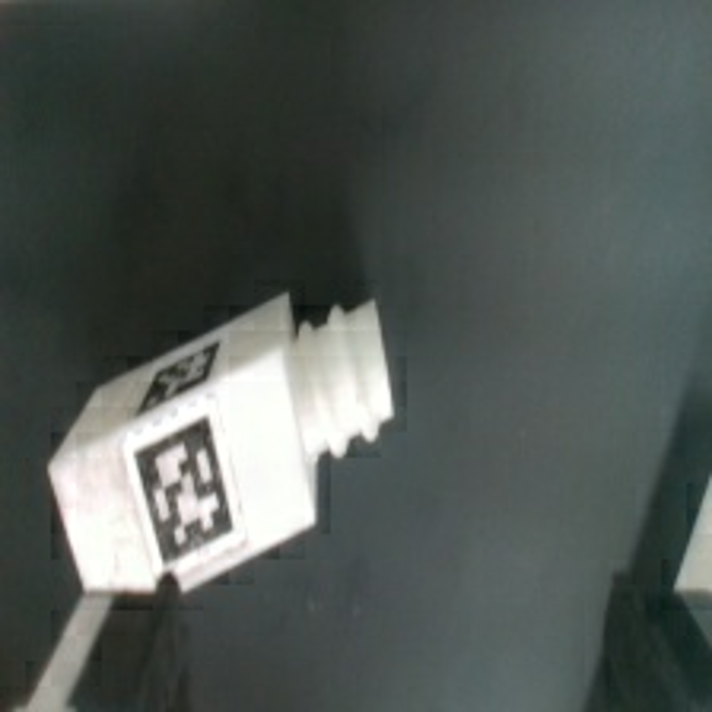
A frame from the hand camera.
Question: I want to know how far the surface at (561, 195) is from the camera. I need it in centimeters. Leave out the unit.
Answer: 15.6

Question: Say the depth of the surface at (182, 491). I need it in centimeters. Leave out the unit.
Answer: 13.3

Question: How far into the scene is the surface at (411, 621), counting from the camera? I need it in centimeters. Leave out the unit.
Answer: 18.0

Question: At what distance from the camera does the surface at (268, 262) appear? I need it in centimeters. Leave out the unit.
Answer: 15.3

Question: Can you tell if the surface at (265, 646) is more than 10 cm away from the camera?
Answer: Yes.

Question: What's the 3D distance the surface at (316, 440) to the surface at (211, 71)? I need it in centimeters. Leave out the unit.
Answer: 6.6

